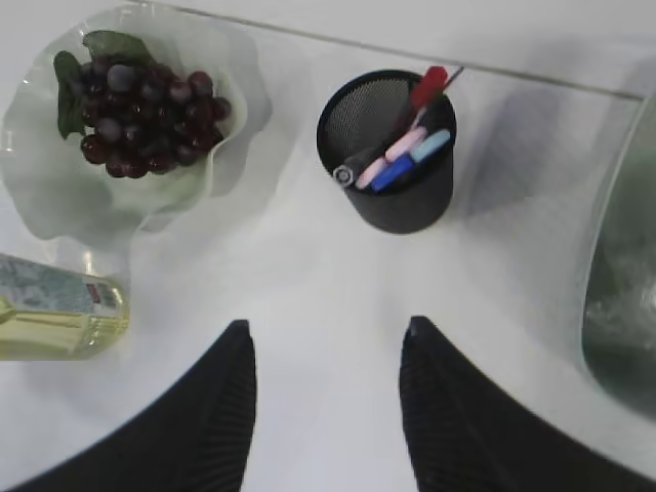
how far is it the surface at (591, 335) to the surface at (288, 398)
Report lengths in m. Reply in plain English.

Straight line: 0.213 m.

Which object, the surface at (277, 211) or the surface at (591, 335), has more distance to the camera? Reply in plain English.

Probably the surface at (277, 211).

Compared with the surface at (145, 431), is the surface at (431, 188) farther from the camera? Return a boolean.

true

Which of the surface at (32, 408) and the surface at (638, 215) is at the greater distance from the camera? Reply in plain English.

I'd go with the surface at (32, 408).

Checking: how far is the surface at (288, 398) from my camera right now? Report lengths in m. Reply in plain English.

Approximately 0.372 m.

